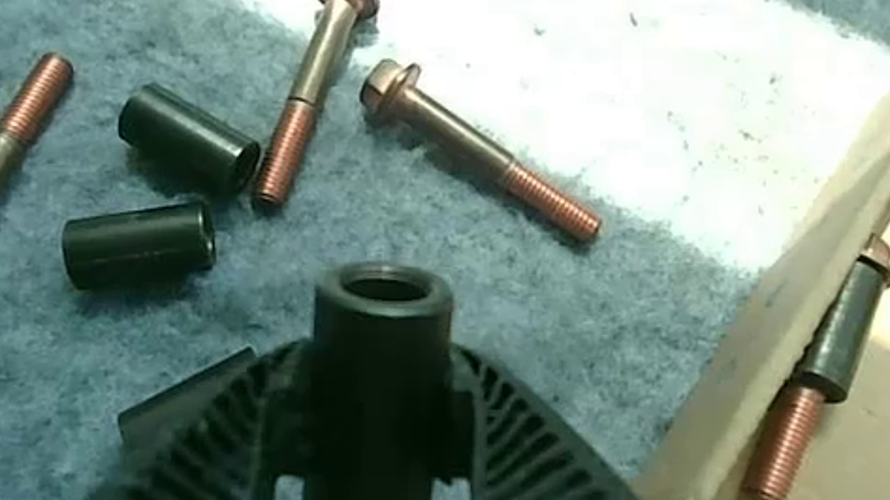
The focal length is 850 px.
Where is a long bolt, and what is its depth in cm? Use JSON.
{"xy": [390, 94], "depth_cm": 23.0}
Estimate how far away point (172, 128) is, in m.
0.220
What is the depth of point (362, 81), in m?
0.246
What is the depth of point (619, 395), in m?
0.216
